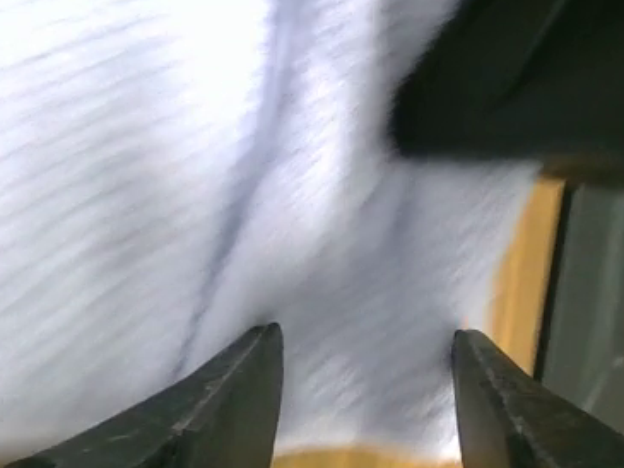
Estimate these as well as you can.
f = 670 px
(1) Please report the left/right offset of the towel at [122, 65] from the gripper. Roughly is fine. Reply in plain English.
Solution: Maybe 5 cm to the left.
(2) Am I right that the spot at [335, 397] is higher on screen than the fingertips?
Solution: No.
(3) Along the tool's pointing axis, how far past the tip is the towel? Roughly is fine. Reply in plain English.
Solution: Looks like 3 cm.
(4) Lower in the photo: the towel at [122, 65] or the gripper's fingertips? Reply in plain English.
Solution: In the photo, the gripper's fingertips appear lower than the towel at [122, 65].
